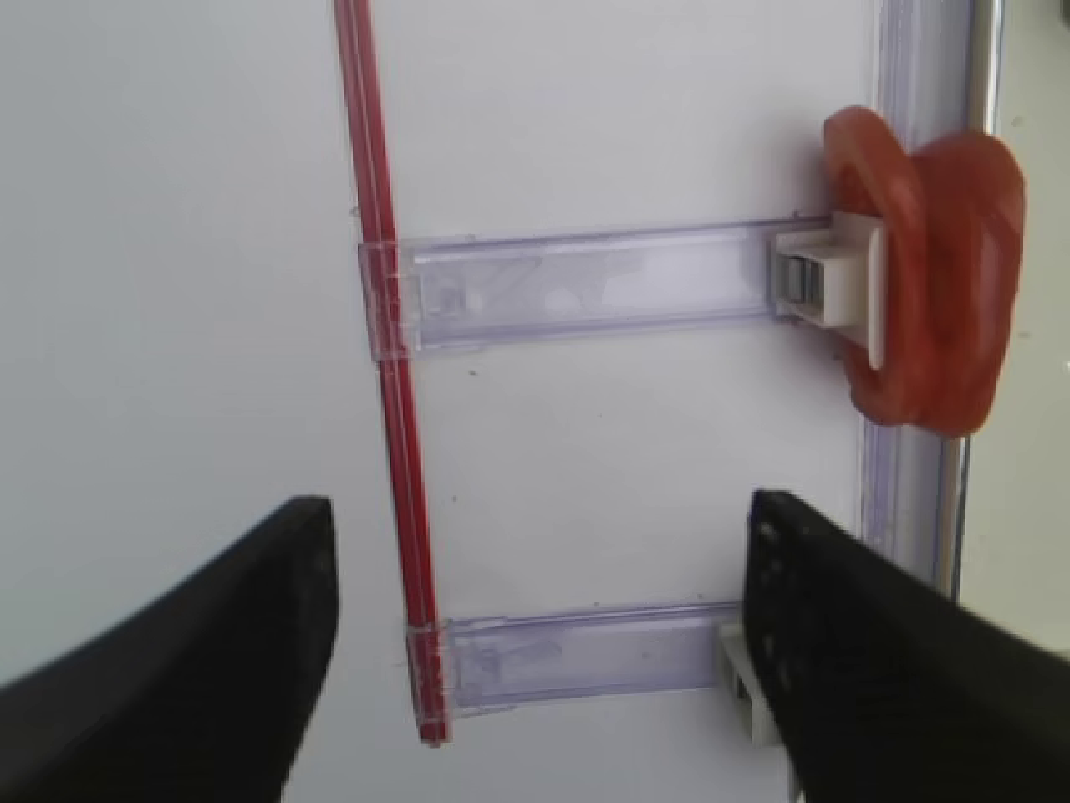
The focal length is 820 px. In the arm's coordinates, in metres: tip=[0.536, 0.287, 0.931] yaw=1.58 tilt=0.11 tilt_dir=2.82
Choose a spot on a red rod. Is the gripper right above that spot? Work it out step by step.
Red rod: at (407, 489)
Where the gripper would land: (518, 321)
Error right in the image: about -0.041 m
Error up in the image: about -0.060 m
Image right, in the arm's axes = (cos(yaw), sin(yaw)) = (cos(1.58), sin(1.58)) = (-0.009, 1.000)
Image up, in the arm's axes = (-sin(yaw), cos(yaw)) = (-1.000, -0.009)
Move = error right * image right + error up * image up = -0.041 * (-0.009, 1.000) + (-0.060) * (-1.000, -0.009) = (0.060, -0.040) m
Goal = tip + move = (0.536, 0.287) + (0.060, -0.040) = (0.596, 0.247) m
Length of the move = sqrt(0.060^2 + (-0.040)^2) = 0.072 m
Lined up (within 0.02 m)? 0.072 >= 0.02, so no
